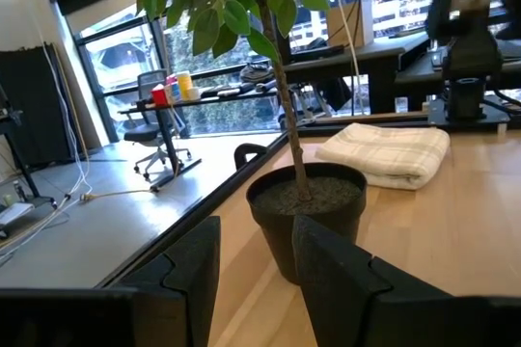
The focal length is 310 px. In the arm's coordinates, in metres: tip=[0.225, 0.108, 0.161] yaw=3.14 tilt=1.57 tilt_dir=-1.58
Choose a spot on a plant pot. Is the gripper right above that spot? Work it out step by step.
Plant pot: at (305, 206)
Going straight down, the gripper lands: below the picture
Gap right in the picture ≈ 0.049 m
Gap up in the picture ≈ 0.187 m
Picture right, in the arm's axes = (cos(yaw), sin(yaw)) = (cos(3.14), sin(3.14)) = (-1.000, 0.002)
Picture up, in the arm's axes = (-sin(yaw), cos(yaw)) = (-0.002, -1.000)
Move = gap right · picture right + gap up · picture up = 0.049 · (-1.000, 0.002) + 0.187 · (-0.002, -1.000) = (-0.049, -0.187) m
New position = tip + move = (0.225, 0.108) + (-0.049, -0.187) = (0.176, -0.079) m
Length of the move = √((-0.049)² + (-0.187)²) = 0.193 m
Lined up (within 0.02 m)? 0.193 ≥ 0.02, so no
